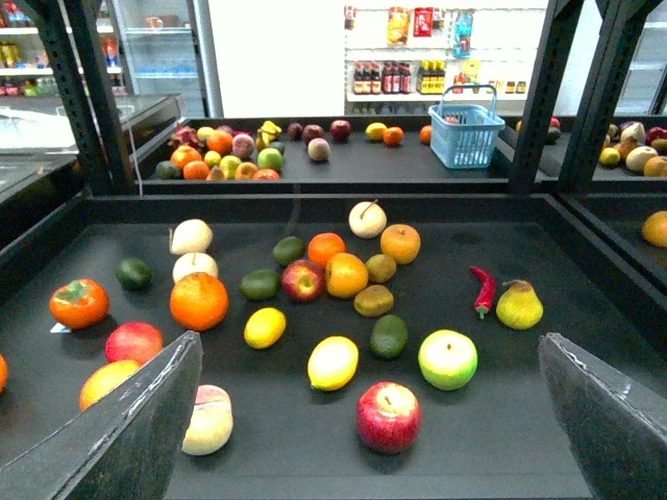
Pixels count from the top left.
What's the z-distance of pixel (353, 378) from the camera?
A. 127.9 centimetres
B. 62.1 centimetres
B.

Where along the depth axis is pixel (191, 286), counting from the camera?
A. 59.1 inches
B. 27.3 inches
B.

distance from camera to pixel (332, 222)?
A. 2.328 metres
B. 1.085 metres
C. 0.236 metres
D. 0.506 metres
B.

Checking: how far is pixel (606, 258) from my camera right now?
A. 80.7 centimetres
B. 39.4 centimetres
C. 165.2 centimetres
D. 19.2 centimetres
A.

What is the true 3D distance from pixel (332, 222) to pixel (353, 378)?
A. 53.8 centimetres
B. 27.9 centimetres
A.

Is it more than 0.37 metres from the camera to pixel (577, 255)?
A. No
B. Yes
B.

